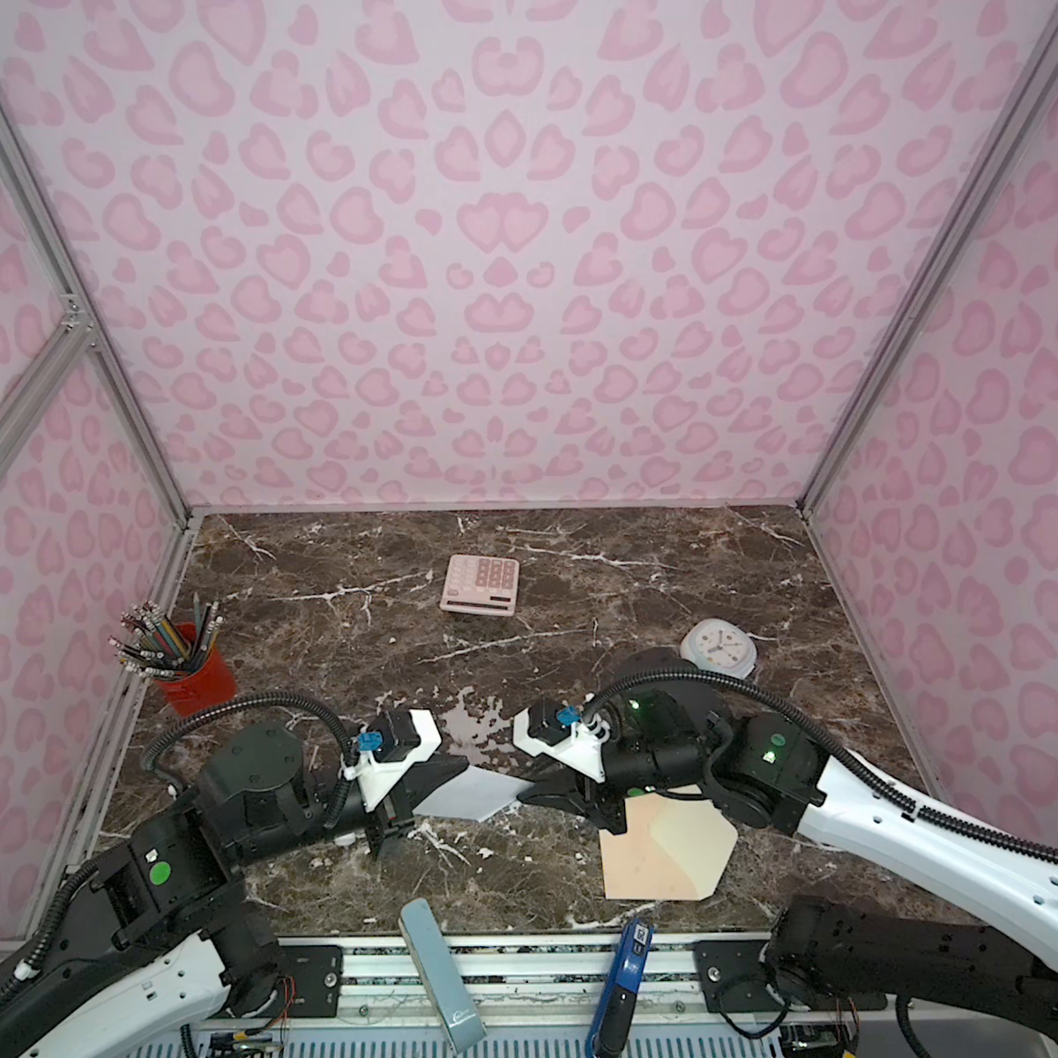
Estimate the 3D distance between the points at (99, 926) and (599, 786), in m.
0.406
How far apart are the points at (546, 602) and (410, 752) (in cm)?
62.0
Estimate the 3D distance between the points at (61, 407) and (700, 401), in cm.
98.4
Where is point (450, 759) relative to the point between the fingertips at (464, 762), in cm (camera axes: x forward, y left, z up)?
-1.7, 1.3, 0.7
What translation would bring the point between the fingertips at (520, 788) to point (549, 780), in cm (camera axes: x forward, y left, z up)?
-4.6, -2.4, 2.3
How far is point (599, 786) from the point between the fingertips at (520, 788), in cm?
10.6
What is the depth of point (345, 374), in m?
1.063
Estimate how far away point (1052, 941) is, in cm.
41.6
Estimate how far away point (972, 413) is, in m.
0.893
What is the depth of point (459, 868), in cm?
83.0
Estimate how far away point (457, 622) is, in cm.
106.8
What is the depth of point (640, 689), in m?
0.546
